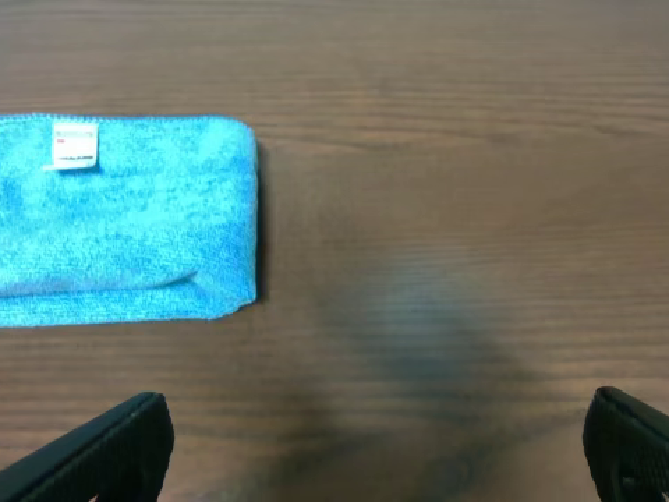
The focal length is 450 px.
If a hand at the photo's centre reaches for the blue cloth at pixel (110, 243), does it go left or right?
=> left
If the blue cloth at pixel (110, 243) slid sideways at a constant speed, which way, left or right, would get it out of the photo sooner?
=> left
